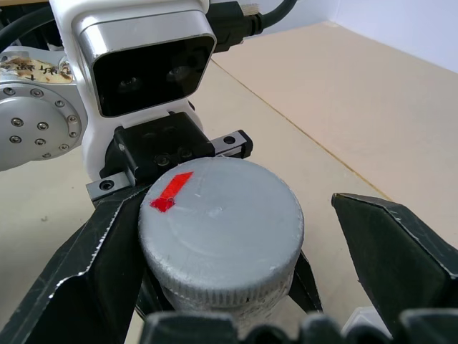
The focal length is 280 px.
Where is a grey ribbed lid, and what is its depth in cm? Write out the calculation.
Pixel: (223, 247)
Opposite edges: (139, 231), (303, 231)
Span in pixels = 303 − 139 = 164 px
Real span ≈ 4.7 cm
Distance = focal length × real span / span in pixels = 280 × 4.7 / 164 = 8.0 cm
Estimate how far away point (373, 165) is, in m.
0.351
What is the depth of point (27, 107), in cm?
14.4
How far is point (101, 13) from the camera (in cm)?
8.3
